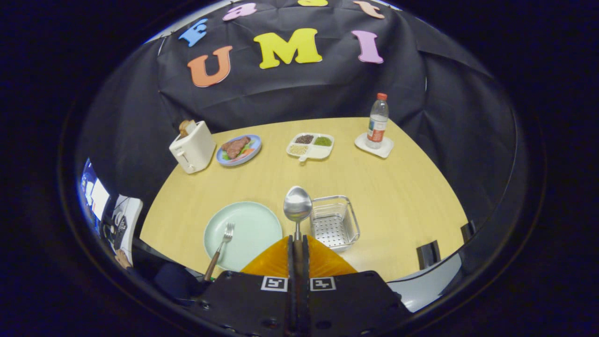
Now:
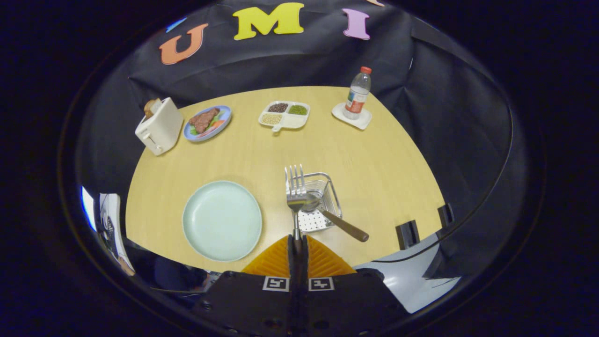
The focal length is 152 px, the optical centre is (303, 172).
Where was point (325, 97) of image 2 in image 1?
[349, 128]
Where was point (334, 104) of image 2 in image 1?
[357, 134]
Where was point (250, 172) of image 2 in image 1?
[276, 196]
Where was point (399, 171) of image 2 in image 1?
[420, 194]
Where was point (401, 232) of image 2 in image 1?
[422, 253]
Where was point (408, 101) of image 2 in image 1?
[427, 125]
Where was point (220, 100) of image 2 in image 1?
[251, 130]
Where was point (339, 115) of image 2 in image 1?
[362, 145]
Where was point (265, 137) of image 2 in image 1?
[292, 166]
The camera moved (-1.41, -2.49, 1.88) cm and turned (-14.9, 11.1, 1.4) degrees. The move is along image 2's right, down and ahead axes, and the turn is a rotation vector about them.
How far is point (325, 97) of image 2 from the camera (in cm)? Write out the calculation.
Same point in image 1: (349, 128)
Lens distortion: too large to triangulate
Depth ≈ 56.9 cm
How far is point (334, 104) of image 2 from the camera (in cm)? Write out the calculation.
Same point in image 1: (357, 134)
Lens distortion: too large to triangulate
Depth ≈ 53.9 cm
